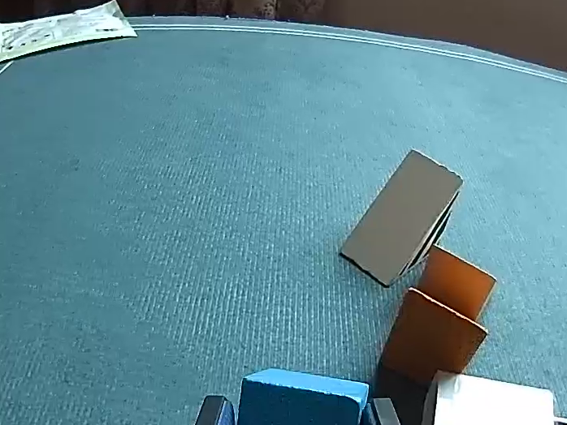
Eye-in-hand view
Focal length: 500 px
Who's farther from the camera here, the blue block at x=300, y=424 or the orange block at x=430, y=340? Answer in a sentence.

From the camera's viewpoint, the farther of the blue block at x=300, y=424 and the orange block at x=430, y=340 is the orange block.

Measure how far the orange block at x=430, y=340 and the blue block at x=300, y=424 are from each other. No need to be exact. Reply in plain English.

Straight-line distance, the orange block at x=430, y=340 to the blue block at x=300, y=424: 6 cm.

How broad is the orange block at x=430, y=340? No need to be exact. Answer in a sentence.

The span of the orange block at x=430, y=340 from edge to edge is 3 cm.

